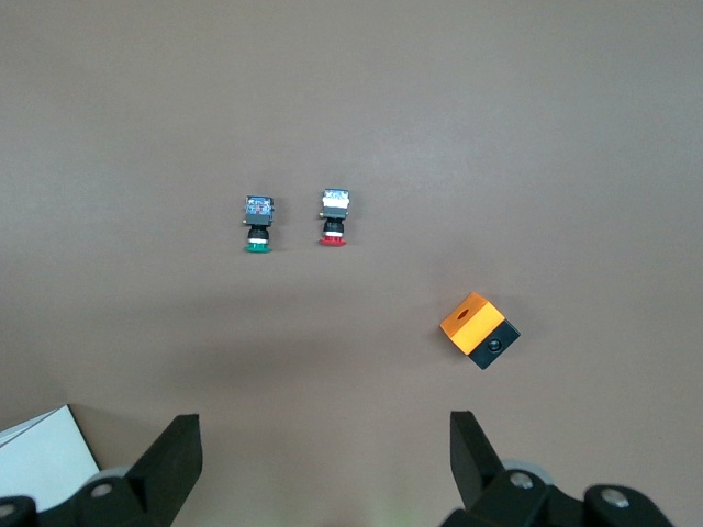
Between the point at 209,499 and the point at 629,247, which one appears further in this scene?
the point at 209,499

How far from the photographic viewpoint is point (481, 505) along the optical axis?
97 millimetres

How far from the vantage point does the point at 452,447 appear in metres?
0.176

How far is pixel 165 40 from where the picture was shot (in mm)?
589

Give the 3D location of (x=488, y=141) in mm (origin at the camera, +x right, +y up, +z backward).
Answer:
(193, 178, -609)

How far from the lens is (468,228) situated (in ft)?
2.048

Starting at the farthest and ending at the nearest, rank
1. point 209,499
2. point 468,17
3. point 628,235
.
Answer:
1. point 209,499
2. point 628,235
3. point 468,17

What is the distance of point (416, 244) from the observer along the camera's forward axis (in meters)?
0.627

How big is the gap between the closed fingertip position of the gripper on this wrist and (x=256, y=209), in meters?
0.468

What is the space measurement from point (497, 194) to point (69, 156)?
0.623 m

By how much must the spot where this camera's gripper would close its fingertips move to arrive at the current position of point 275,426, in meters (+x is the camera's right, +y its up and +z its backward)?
(-0.113, -0.193, -0.501)

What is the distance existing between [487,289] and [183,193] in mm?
469

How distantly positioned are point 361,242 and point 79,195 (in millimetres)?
420

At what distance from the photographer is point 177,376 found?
65.3 cm

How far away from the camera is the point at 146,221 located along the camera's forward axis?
623 mm

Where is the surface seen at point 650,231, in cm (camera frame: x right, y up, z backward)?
(44.0, 5.1, -62.4)

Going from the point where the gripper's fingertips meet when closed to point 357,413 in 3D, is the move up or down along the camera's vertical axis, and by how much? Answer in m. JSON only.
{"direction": "down", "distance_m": 0.172}

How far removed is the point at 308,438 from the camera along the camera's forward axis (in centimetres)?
66.8

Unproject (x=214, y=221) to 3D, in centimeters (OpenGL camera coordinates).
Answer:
(-20.4, 6.5, -62.3)

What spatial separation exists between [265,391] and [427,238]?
341 millimetres

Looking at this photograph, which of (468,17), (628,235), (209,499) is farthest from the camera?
(209,499)

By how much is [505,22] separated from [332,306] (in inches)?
18.60

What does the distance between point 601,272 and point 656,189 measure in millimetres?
143

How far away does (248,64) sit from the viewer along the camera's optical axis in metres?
0.594

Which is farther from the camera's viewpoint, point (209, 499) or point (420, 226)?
point (209, 499)

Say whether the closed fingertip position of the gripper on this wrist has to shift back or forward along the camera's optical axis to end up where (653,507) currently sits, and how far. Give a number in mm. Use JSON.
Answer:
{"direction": "back", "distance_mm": 72}
